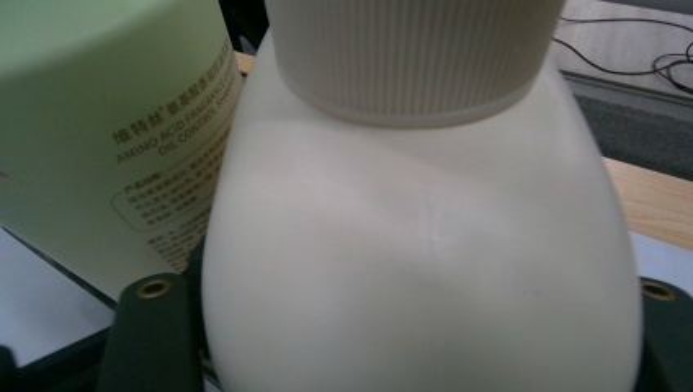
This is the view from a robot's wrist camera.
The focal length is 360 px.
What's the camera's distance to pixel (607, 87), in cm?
Depth: 130 centimeters.
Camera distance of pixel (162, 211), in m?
It's 0.09 meters away.
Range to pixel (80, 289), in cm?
Maybe 23 centimeters.
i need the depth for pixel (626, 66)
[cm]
I'd estimate 137 centimeters.
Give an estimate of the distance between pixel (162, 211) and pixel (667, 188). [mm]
~355 millimeters
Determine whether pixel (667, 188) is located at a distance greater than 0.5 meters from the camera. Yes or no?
no
